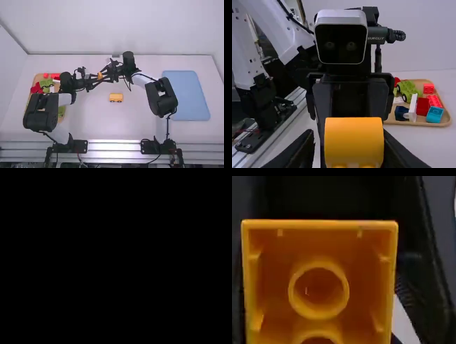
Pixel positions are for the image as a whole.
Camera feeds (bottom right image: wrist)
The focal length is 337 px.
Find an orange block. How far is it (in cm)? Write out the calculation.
Position in the image: (319, 329)
Edges: (246, 325), (390, 325)
Size in the image = 390 − 246 = 144 px
Actual size ≈ 3.1 cm
Depth = focal length × actual size / size in the image = 337 × 3.1 / 144 = 7.3 cm
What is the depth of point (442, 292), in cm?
7.3
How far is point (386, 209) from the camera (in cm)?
12.9
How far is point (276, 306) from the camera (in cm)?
7.8
